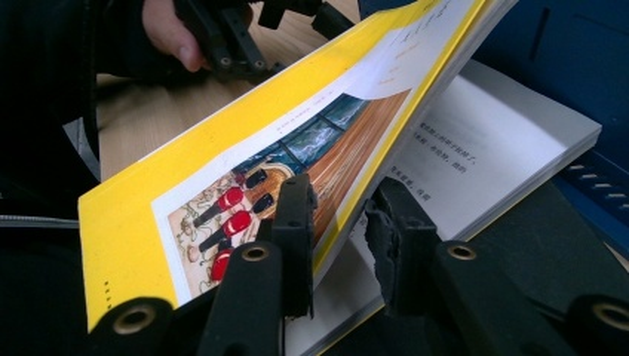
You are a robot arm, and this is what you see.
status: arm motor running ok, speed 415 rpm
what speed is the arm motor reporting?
415 rpm
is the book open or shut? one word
open
What's the camera's distance to the point seen at (476, 141), in inches?
5.8
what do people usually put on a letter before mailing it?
a postage stamp
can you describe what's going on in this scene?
a black gripper has its fingers on either side of the raised cover of a yellow illustrated book. someone in dark clothing is at the left, with a hand near another black device, and there's a wooden surface behind.
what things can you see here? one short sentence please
a yellow and white illustrated book, black gripper fingers, part of a person's hand, a wooden surface and something dark blue.
